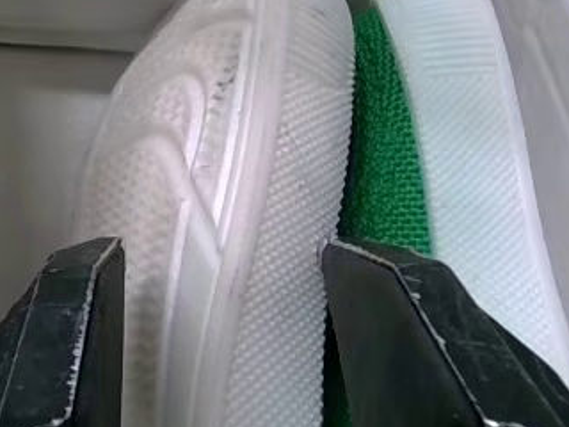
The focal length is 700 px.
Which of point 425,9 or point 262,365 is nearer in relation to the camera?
point 262,365

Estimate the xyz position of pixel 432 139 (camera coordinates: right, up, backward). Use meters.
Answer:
(0.026, 0.013, -0.130)

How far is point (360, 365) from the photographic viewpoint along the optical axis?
0.304 feet

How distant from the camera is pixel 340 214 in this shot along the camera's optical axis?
0.132 m

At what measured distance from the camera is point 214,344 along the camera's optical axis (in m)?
0.098

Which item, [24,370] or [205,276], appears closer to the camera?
[24,370]

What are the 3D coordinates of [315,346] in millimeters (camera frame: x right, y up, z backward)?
(4, -20, -107)

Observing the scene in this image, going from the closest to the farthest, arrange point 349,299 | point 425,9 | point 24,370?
point 24,370, point 349,299, point 425,9

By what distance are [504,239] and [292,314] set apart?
0.041 m

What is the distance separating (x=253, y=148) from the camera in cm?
11.4

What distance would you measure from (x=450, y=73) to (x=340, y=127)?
0.99 inches

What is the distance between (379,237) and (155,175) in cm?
4.0

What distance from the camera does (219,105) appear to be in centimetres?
11.7

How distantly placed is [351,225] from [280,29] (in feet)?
0.122

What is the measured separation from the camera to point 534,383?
0.233 feet

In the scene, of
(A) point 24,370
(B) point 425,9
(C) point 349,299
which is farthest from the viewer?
(B) point 425,9

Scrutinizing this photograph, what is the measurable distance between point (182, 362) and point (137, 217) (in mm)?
26

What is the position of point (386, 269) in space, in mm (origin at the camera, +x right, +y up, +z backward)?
(12, -7, -87)

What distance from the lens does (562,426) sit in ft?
0.220

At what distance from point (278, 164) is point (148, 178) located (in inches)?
0.84

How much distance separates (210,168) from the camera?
11.2 cm

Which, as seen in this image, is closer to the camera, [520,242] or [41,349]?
[41,349]

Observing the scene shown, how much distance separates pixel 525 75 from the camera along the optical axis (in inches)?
6.40
